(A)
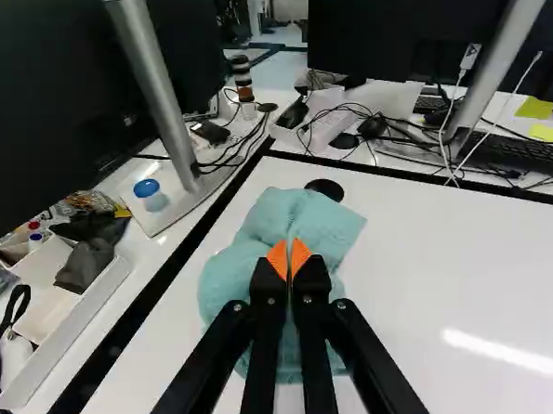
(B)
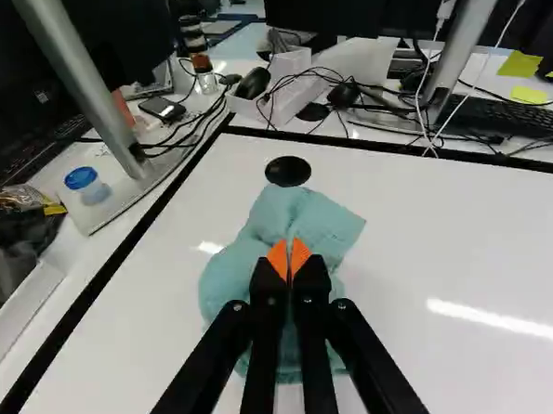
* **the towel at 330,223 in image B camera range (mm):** 206
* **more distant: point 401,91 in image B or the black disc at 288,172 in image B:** point 401,91 in image B
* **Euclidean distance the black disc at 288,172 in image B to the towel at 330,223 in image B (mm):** 226
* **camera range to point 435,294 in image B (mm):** 258
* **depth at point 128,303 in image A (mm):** 391
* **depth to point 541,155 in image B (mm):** 387
